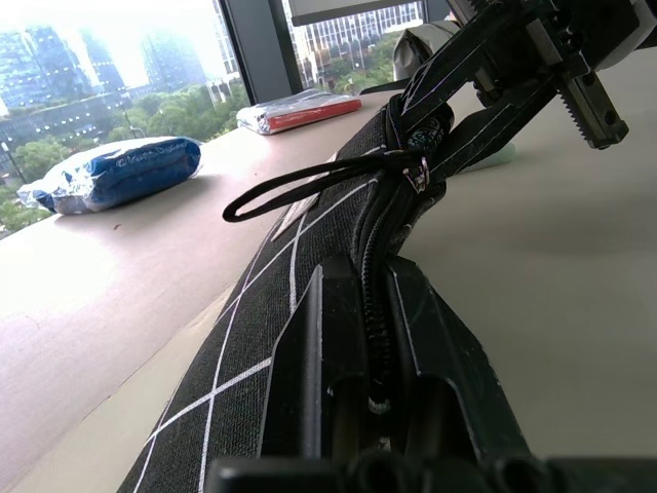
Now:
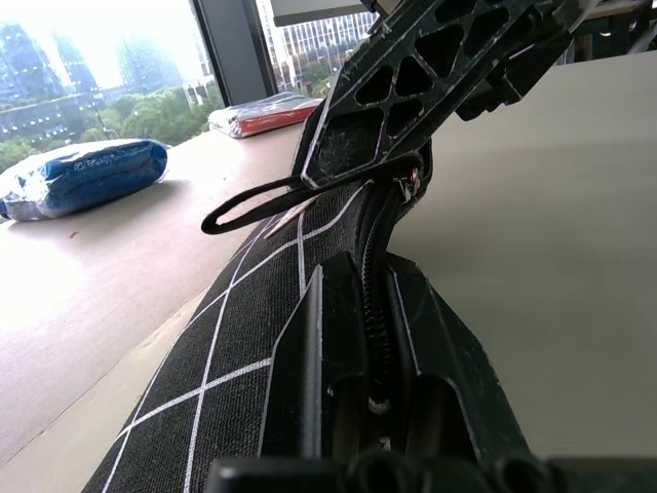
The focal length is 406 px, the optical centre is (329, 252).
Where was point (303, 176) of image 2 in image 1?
moved
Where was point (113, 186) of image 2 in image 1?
[151, 181]
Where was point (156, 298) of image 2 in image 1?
[200, 283]
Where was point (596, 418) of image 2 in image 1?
[615, 387]
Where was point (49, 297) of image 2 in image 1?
[101, 283]
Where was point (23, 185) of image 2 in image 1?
[69, 180]
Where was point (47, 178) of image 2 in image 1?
[93, 174]
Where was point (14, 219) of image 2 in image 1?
[60, 212]
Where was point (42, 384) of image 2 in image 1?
[104, 358]
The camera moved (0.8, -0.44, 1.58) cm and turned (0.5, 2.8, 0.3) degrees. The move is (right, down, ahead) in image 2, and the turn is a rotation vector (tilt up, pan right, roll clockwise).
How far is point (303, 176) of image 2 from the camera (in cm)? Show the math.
Same point in image 1: it moved, so can't triangulate
Estimated depth ≈ 10.2 cm
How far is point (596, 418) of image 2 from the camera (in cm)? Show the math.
Same point in image 1: (615, 387)
Lens distortion: small
Corrected for the turn = (615, 387) rotated by (-0.5, -2.8, -0.3) degrees = (588, 385)
Shift in y = 385 - 418 = -33 px
Pixels from centre = 385 - 252 = 133 px
Depth = (focal length * move down - pixels from centre * move ahead) / shift = (406 * (-0.44) - 133 * 1.58) / (-33) = (-178.64 - 210.14) / (-33) = -388.78 / (-33) = 11.8 cm
